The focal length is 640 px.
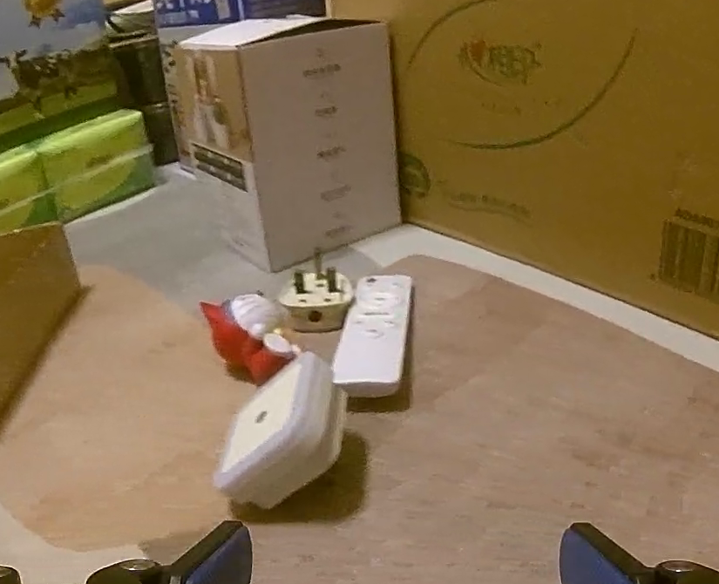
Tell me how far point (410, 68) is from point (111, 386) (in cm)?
32.5

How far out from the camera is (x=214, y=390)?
0.384m

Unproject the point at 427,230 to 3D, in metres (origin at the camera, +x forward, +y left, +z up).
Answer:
(0.555, -0.057, 0.053)

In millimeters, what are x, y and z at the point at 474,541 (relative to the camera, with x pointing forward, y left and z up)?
(267, -50, -109)

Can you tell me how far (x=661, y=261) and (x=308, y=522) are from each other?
273mm

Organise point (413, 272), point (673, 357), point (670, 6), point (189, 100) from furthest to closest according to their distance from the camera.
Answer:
point (189, 100) > point (413, 272) > point (673, 357) > point (670, 6)

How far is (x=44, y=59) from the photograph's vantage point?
0.660 metres

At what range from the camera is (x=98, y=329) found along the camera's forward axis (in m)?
0.468

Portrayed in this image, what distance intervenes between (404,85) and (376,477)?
0.329 m

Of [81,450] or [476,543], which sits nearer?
[476,543]

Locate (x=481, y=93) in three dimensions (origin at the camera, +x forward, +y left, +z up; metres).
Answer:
(0.453, -0.086, 0.145)

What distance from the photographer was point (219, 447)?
339 millimetres

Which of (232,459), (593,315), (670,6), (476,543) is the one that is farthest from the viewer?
(593,315)

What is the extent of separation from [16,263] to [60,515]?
0.962 feet

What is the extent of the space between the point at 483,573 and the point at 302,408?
10.5 cm

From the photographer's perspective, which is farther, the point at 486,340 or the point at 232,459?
the point at 486,340

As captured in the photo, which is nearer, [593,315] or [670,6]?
[670,6]

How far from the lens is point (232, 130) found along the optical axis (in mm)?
475

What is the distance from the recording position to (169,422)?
0.362 m

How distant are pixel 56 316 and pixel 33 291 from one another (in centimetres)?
3.8

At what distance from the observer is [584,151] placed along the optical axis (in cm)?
40.4

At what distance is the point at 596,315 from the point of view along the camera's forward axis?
1.354ft

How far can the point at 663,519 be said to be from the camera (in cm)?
25.8
